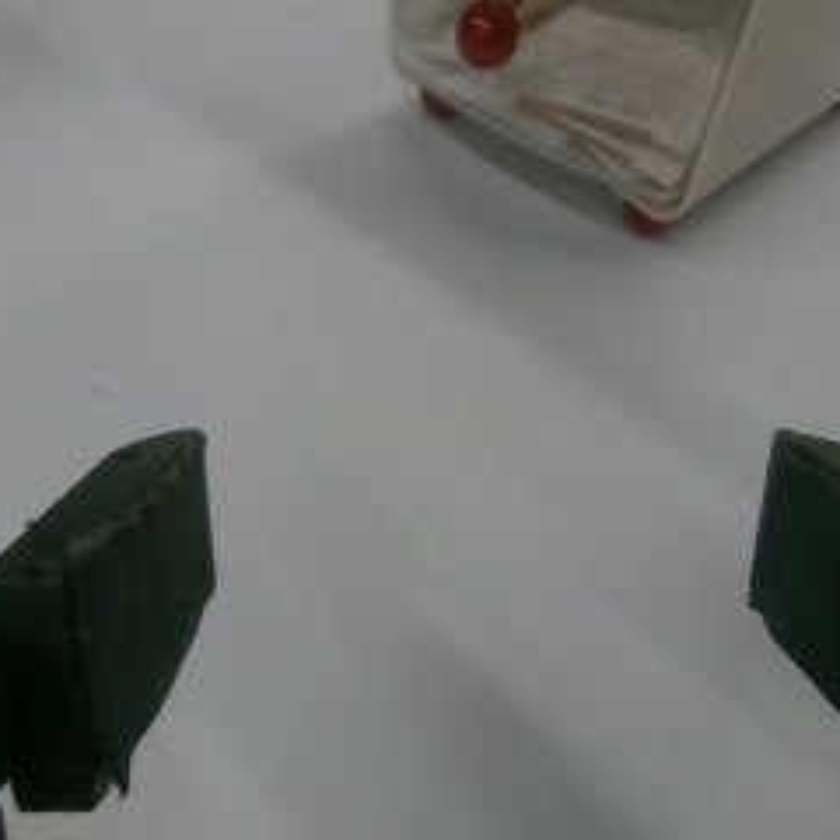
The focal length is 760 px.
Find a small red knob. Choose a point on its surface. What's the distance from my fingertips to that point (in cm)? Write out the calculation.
Where the fingertips would meet: pixel (471, 463), depth ≈ 11.2 cm
Small red knob: pixel (477, 36), depth ≈ 20.2 cm
Forward = object depth - fingertip depth = 20.2 - 11.2 = 9.0 cm
Right of the fingertips ≈ 0.9 cm
Down from the fingertips ≈ -10.8 cm
Distance = √(forward² + right² + down²) = √(9.0² + 0.9² + (-10.8)²) = 14.1 cm
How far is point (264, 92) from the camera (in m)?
0.291
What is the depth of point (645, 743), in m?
0.143
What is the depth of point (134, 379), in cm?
19.7
